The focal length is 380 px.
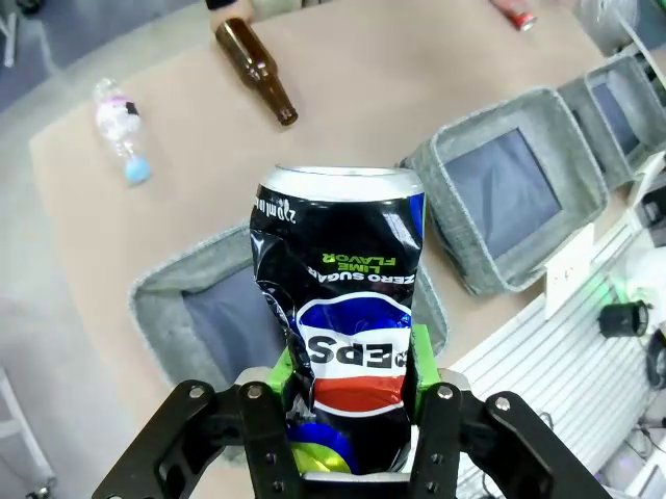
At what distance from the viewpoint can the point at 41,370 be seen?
1.048 metres

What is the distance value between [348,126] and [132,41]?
1.488 m

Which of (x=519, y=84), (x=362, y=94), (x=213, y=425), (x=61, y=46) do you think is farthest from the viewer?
(x=61, y=46)

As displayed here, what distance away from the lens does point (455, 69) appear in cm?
57.1

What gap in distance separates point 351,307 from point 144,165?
0.423 metres

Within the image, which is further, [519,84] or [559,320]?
[559,320]

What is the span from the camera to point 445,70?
567mm

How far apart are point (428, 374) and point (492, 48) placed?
705mm

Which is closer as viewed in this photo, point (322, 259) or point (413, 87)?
point (322, 259)

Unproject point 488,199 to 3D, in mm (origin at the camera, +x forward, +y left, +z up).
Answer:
(527, -231, 83)

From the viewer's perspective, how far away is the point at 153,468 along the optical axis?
0.245 ft

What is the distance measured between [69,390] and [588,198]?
158.0 centimetres

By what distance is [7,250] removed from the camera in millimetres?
1091

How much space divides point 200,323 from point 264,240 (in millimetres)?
362

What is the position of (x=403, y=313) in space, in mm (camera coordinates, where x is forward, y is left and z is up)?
(108, -20, -17)

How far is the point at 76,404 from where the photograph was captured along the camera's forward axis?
1.056m

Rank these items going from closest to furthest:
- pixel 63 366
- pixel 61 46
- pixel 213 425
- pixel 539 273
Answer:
pixel 213 425 < pixel 539 273 < pixel 63 366 < pixel 61 46

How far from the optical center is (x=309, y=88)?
1.694 ft

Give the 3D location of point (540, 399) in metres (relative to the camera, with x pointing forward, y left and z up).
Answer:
(0.636, -0.413, -0.289)

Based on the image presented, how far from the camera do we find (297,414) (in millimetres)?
119

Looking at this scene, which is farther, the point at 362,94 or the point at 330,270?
the point at 362,94

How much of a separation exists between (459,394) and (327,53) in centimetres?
55.9

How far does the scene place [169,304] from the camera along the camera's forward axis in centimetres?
40.5
